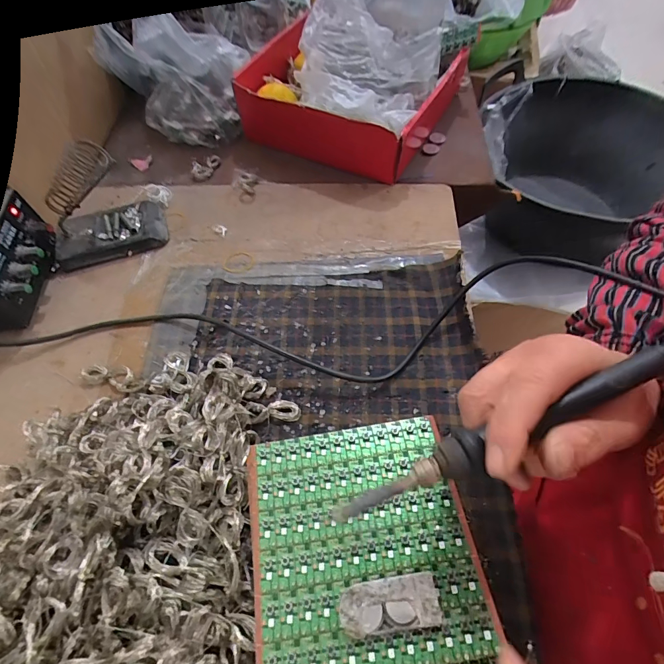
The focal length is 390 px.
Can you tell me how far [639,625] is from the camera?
0.23 meters

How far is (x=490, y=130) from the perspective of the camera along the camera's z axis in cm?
70.9

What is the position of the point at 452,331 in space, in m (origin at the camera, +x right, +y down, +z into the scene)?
(0.106, 0.000, 0.341)

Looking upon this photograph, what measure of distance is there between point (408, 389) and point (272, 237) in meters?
0.21

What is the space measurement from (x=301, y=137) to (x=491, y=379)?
0.36m

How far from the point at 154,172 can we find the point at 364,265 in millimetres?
299

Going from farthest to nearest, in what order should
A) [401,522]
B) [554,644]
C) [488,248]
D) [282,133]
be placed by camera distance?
[488,248] > [282,133] > [554,644] > [401,522]

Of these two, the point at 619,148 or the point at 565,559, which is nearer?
the point at 565,559

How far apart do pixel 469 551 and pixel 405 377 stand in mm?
133

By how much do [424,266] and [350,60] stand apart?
255 millimetres

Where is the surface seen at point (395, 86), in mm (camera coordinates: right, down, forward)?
(68, -260, 413)

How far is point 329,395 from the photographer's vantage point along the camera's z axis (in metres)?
0.32

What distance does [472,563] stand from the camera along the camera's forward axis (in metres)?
0.22

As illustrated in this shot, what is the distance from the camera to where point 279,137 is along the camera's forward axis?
18.14 inches

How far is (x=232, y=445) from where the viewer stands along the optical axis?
27.7cm

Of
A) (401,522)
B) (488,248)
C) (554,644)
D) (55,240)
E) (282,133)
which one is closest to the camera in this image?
(401,522)

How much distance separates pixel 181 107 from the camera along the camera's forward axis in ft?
1.66

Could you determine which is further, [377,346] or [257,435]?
[377,346]

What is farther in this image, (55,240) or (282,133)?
(282,133)

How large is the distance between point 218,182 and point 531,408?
0.42 m

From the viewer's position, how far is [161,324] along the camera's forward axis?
35.8 centimetres

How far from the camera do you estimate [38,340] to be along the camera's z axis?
0.35 meters

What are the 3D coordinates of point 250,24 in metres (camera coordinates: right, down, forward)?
(-0.103, -0.391, 0.496)
